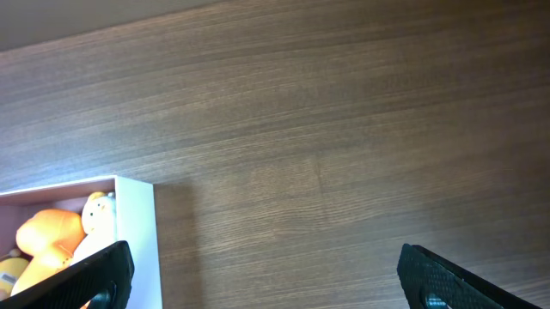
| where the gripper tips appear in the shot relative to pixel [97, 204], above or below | below |
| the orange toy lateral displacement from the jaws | 26.4 centimetres to the left |
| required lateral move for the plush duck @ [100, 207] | left |
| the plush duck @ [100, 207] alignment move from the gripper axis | 22.1 centimetres to the left and 13.7 centimetres down |
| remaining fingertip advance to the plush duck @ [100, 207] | 21.8 centimetres |
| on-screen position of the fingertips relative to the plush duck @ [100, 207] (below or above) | below |
